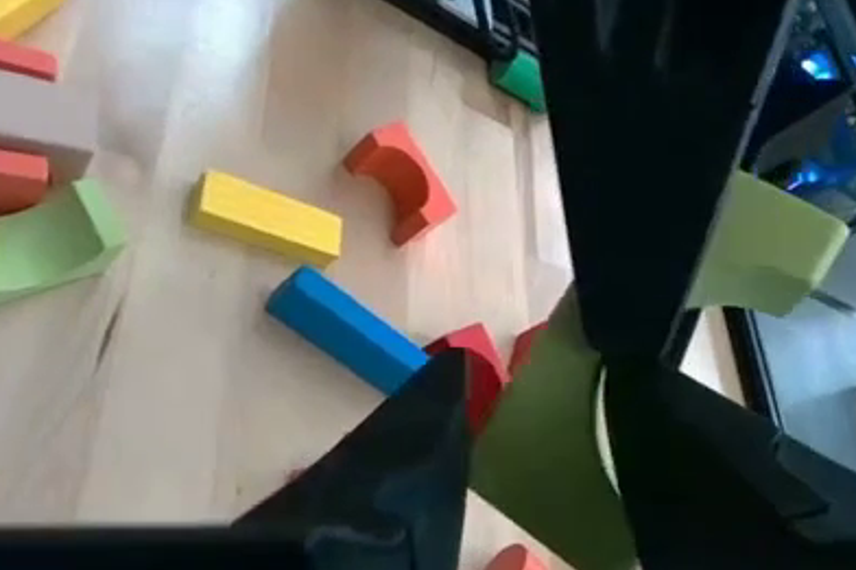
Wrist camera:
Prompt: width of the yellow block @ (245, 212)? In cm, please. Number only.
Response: 2.6

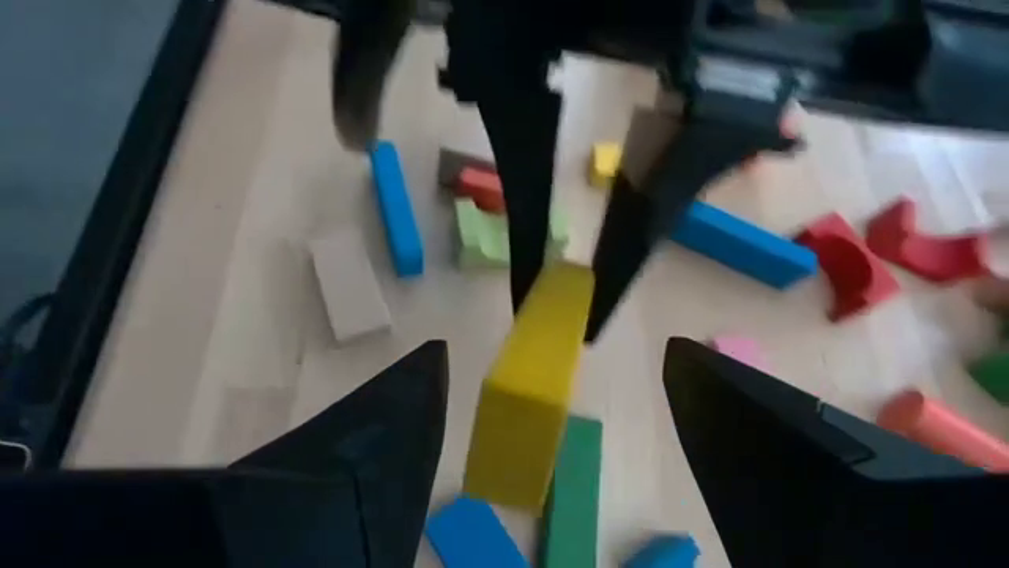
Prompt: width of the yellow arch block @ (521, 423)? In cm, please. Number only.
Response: 1.5

